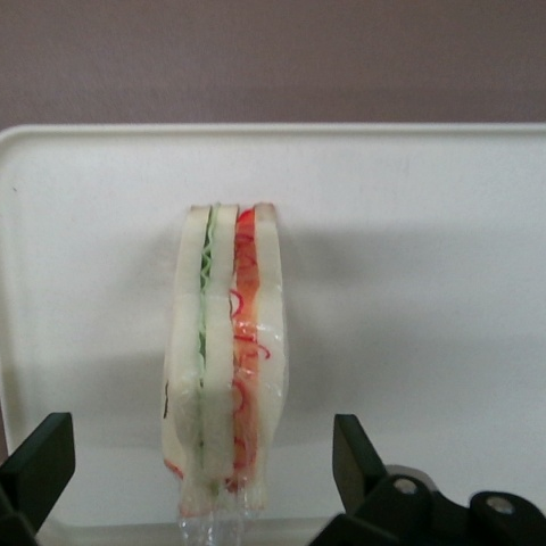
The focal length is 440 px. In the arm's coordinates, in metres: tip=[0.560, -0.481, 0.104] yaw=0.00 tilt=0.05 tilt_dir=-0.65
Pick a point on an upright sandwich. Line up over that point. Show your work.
Upright sandwich: pixel (225, 365)
Going straight down, the gripper lands at: (207, 410)
Gap right in the image ≈ 0.007 m
Gap up in the image ≈ 0.015 m
Image right, in the arm's axes = (cos(yaw), sin(yaw)) = (cos(0.00), sin(0.00)) = (1.000, 0.000)
Image up, in the arm's axes = (-sin(yaw), cos(yaw)) = (0.000, 1.000)
Move = gap right * image right + gap up * image up = 0.007 * (1.000, 0.000) + 0.015 * (0.000, 1.000) = (0.007, 0.015) m
Goal = tip + move = (0.560, -0.481) + (0.007, 0.015) = (0.567, -0.466) m
Distance to move = sqrt(0.007^2 + 0.015^2) = 0.017 m
Lined up before moving (within 0.02 m)? 0.017 < 0.02, so yes
